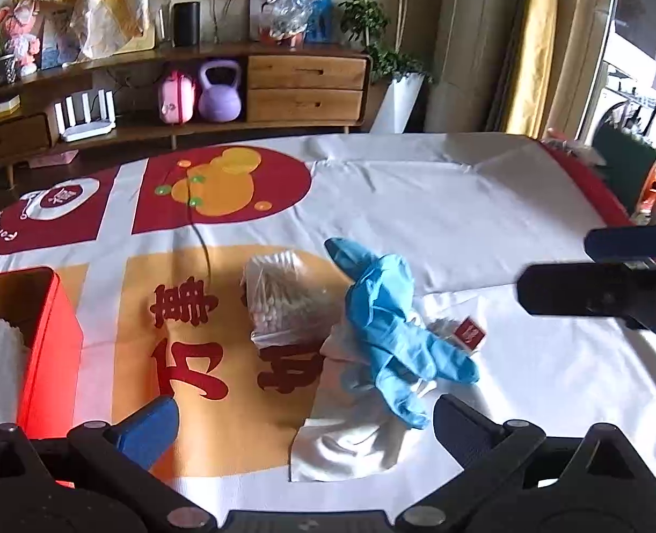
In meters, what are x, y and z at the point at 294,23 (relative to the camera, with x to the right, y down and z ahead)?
(-0.129, -1.049, 1.504)

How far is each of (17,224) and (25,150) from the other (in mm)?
1389

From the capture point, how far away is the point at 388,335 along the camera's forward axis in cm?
25.7

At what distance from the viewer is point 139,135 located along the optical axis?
1.52 m

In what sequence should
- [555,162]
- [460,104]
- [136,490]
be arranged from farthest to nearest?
[460,104] > [555,162] > [136,490]

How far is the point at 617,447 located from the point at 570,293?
64 mm

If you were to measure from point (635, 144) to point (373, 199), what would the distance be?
0.53m

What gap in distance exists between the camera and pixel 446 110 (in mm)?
1830

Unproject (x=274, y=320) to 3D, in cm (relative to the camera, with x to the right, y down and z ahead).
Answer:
(-3.7, 3.7, 27.8)

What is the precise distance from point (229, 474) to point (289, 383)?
0.256ft

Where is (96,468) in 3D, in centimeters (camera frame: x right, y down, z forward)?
(-4.6, 4.0, 6.4)

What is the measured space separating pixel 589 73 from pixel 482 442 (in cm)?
201.4

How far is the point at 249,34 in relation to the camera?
1667 millimetres

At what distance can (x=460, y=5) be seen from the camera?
1.52m

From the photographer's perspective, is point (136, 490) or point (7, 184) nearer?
point (136, 490)

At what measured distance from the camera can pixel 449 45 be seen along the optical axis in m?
1.67

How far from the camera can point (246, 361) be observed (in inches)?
10.83

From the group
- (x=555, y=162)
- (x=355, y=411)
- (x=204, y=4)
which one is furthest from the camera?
(x=204, y=4)

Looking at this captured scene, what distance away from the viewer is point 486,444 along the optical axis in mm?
92

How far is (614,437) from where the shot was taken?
0.251ft

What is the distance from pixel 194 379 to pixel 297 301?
9.4cm

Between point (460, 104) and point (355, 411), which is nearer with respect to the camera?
point (355, 411)
